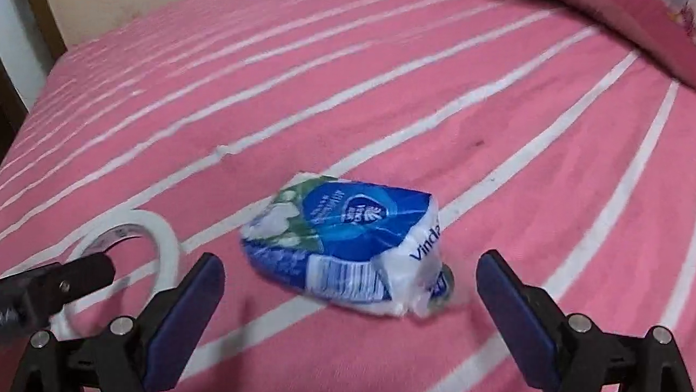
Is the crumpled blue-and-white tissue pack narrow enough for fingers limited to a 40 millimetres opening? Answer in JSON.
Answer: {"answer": false}
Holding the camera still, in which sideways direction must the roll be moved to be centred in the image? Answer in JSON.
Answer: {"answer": "right"}
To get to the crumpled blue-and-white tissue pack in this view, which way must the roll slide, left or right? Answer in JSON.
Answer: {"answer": "right"}
